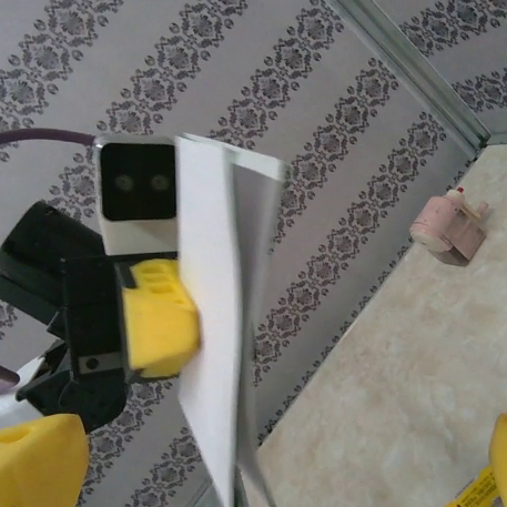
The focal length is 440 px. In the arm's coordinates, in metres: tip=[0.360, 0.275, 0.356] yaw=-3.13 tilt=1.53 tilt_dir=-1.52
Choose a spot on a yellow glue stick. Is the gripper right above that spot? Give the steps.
Yellow glue stick: at (477, 498)
Spot straight below the gripper: right of the picture
Gap right in the picture ≈ -0.102 m
Gap up in the picture ≈ 0.171 m
Picture right, in the arm's axes = (cos(yaw), sin(yaw)) = (cos(-3.13), sin(-3.13)) = (-1.000, -0.012)
Picture up, in the arm's axes = (-sin(yaw), cos(yaw)) = (0.012, -1.000)
Move = gap right · picture right + gap up · picture up = -0.102 · (-1.000, -0.012) + 0.171 · (0.012, -1.000) = (0.104, -0.170) m
Goal = tip + move = (0.360, 0.275) + (0.104, -0.170) = (0.464, 0.105) m
Distance to move = √(0.104² + (-0.170)²) = 0.199 m
Lined up (within 0.02 m)? 0.199 ≥ 0.02, so no
